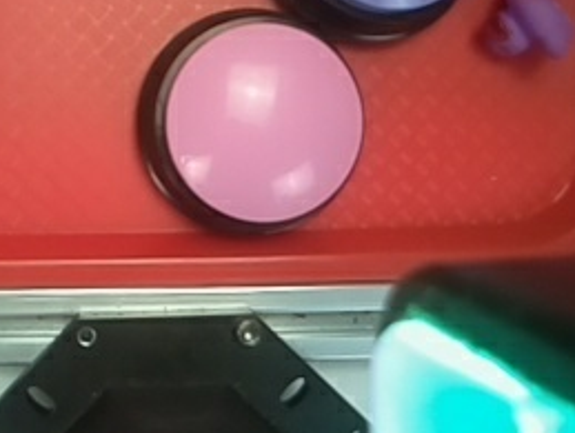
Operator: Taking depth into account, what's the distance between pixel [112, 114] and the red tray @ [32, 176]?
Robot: In the real scene, pixel [112, 114] and the red tray @ [32, 176] are separated by 4.1 centimetres, point to point.
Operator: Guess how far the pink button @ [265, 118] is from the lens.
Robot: The z-distance from the camera to the pink button @ [265, 118] is 26.9 centimetres.
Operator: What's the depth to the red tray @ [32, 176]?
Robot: The red tray @ [32, 176] appears at a camera distance of 27.9 centimetres.
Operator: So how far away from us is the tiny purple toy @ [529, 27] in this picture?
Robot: Looking through the camera, the tiny purple toy @ [529, 27] is about 30.0 centimetres away.
